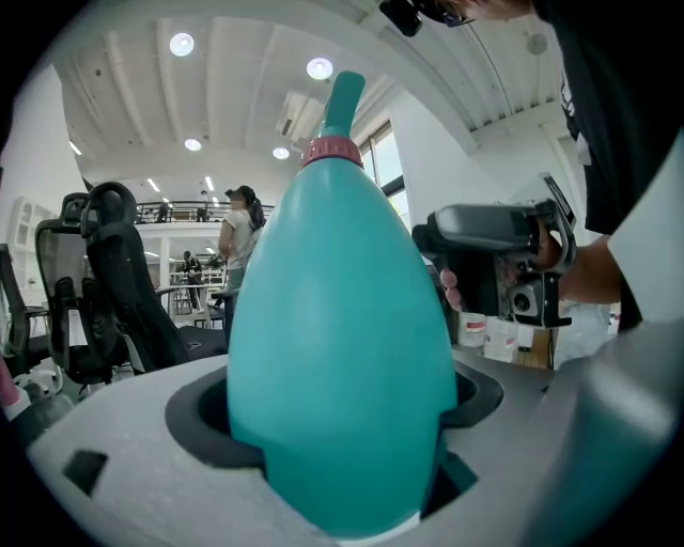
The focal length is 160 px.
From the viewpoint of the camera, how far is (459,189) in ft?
6.036

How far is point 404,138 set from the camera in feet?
7.944

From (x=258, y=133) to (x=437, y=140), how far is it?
512.2 centimetres

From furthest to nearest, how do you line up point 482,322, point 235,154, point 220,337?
1. point 235,154
2. point 482,322
3. point 220,337

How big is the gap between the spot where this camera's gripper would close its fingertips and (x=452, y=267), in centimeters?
11.3

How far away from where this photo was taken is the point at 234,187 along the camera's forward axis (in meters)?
4.739

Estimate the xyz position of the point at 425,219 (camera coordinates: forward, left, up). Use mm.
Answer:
(2341, -1328, 843)

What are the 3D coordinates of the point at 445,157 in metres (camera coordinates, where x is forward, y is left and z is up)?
(1.895, -1.553, 1.742)

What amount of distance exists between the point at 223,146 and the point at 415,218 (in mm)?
6574

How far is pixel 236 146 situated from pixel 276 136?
158.0 centimetres

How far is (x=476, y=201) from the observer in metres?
1.675

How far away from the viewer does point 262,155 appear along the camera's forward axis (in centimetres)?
483.3

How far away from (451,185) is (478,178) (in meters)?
0.400

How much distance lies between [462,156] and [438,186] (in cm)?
56.9

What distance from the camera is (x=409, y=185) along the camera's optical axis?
2.499m

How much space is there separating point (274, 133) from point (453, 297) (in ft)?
20.608

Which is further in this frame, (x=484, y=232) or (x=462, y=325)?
(x=462, y=325)

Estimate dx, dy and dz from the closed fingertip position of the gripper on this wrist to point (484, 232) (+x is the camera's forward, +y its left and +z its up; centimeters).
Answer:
(-2.8, -8.3, 7.9)

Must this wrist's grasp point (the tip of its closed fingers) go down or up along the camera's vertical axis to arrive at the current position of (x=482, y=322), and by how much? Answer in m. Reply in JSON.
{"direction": "down", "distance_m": 0.414}

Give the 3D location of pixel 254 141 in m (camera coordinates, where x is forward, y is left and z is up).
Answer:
(4.108, 2.917, 4.369)

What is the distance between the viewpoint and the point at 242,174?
15.428ft

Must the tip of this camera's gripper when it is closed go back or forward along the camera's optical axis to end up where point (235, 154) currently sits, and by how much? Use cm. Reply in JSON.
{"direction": "forward", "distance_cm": 423.9}

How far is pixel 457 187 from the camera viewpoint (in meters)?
1.848

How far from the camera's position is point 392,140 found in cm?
305.1

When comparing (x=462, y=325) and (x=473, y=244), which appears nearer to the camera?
(x=473, y=244)

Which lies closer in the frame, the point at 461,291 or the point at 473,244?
the point at 473,244

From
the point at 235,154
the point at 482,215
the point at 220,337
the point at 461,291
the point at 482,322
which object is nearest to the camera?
the point at 482,215
